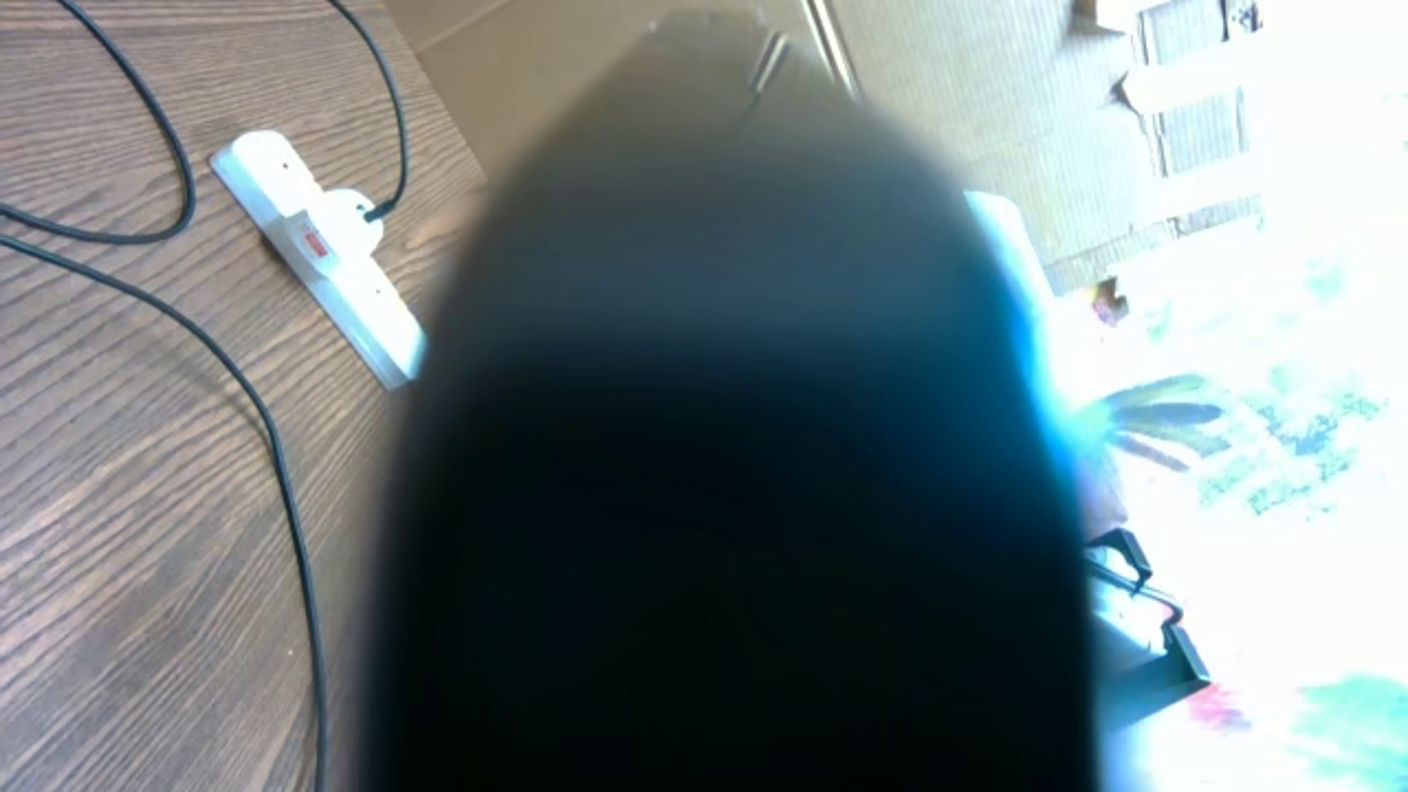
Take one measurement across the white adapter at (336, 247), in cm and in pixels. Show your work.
Real size ~ 6.4 cm
Opposite edges: (300, 276), (369, 222)
Apparent size = sqrt((369 - 300)**2 + (276 - 222)**2) = 88 px
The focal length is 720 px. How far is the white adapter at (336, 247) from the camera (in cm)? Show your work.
Distance = focal length * real size / apparent size = 720 * 6.4 / 88 = 52.4 cm
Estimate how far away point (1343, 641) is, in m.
1.266
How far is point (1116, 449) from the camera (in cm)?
107.8
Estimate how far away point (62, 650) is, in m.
0.310
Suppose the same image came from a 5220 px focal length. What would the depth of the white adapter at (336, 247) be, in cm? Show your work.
Distance = focal length * real size / apparent size = 5220 * 6.4 / 88 = 379.6 cm
